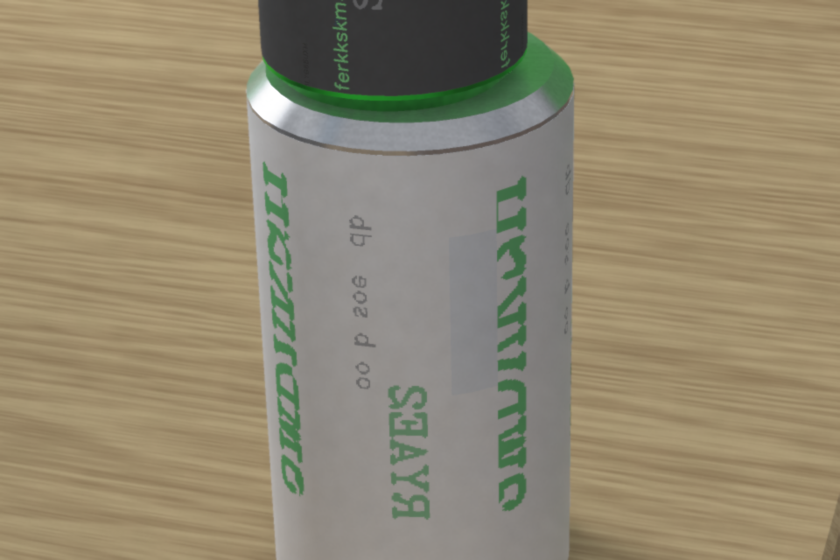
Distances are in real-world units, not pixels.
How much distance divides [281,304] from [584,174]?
245 millimetres

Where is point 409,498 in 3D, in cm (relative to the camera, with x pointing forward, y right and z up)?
(46.2, -0.2, -4.5)

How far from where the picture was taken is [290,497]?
0.480m

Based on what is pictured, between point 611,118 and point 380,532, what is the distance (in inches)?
11.15

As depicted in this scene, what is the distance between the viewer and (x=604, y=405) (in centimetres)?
56.8

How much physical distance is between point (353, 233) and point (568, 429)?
0.078 metres

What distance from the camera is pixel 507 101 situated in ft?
1.426

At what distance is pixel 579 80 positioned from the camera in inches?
29.51

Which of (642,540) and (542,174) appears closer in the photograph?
(542,174)

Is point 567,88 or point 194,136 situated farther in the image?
point 194,136

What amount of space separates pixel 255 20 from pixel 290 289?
36.5cm

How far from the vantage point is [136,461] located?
55.0 cm

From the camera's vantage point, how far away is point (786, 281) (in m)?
0.623

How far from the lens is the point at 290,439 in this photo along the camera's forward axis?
472mm

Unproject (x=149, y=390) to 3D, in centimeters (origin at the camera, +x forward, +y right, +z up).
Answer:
(57.9, -7.0, -2.8)

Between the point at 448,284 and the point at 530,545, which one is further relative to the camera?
the point at 530,545

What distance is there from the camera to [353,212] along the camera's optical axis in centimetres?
43.3
